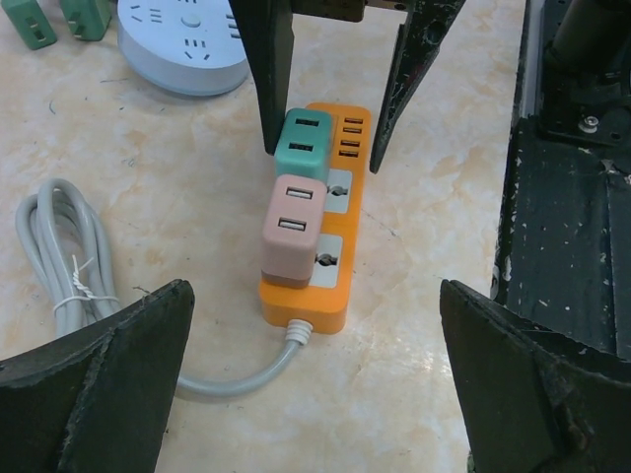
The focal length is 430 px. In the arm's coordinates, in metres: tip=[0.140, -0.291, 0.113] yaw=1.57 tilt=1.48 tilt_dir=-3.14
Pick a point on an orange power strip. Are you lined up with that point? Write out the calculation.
Orange power strip: at (315, 304)
Spot straight below the gripper: (323, 377)
Gap right in the picture: about -0.003 m
Gap up in the picture: about 0.028 m
Picture right, in the arm's axes = (cos(yaw), sin(yaw)) = (cos(1.57), sin(1.57)) = (0.001, 1.000)
Picture up, in the arm's axes = (-sin(yaw), cos(yaw)) = (-1.000, 0.001)
Move = gap right * picture right + gap up * picture up = -0.003 * (0.001, 1.000) + 0.028 * (-1.000, 0.001) = (-0.028, -0.003) m
Target = tip + move = (0.140, -0.291) + (-0.028, -0.003) = (0.112, -0.294) m
Length of the move = sqrt((-0.028)^2 + (-0.003)^2) = 0.028 m
Lined up (within 0.02 m)? 0.028 >= 0.02, so no
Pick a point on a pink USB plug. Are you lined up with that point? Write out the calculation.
Pink USB plug: at (297, 201)
Spot straight below the gripper: (323, 377)
Gap right in the picture: about -0.009 m
Gap up in the picture: about 0.058 m
Picture right, in the arm's axes = (cos(yaw), sin(yaw)) = (cos(1.57), sin(1.57)) = (0.001, 1.000)
Picture up, in the arm's axes = (-sin(yaw), cos(yaw)) = (-1.000, 0.001)
Move = gap right * picture right + gap up * picture up = -0.009 * (0.001, 1.000) + 0.058 * (-1.000, 0.001) = (-0.058, -0.009) m
Target = tip + move = (0.140, -0.291) + (-0.058, -0.009) = (0.082, -0.300) m
Length of the move = sqrt((-0.058)^2 + (-0.009)^2) = 0.059 m
Lined up (within 0.02 m)? 0.059 >= 0.02, so no
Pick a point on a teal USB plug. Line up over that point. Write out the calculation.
Teal USB plug: at (303, 148)
Spot straight below the gripper: (323, 377)
Gap right in the picture: about -0.007 m
Gap up in the picture: about 0.096 m
Picture right, in the arm's axes = (cos(yaw), sin(yaw)) = (cos(1.57), sin(1.57)) = (0.001, 1.000)
Picture up, in the arm's axes = (-sin(yaw), cos(yaw)) = (-1.000, 0.001)
Move = gap right * picture right + gap up * picture up = -0.007 * (0.001, 1.000) + 0.096 * (-1.000, 0.001) = (-0.096, -0.007) m
Target = tip + move = (0.140, -0.291) + (-0.096, -0.007) = (0.044, -0.298) m
Length of the move = sqrt((-0.096)^2 + (-0.007)^2) = 0.096 m
Lined up before the move (within 0.02 m)? 0.096 >= 0.02, so no
